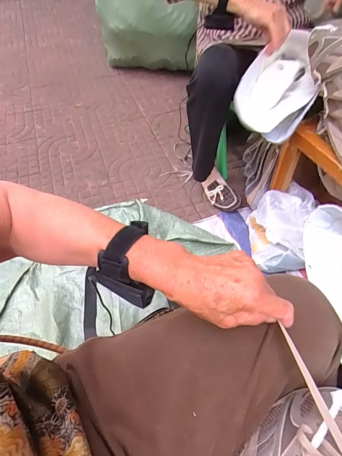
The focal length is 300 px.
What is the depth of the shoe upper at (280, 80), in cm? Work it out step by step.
Edges: (309, 31), (244, 126)
Real span ≈ 27.2 cm
Apparent span = √((309 - 244)² + (126 - 31)²) = 115 px
Depth = focal length × real span / apparent span = 300 × 27.2 / 115 = 71.0 cm
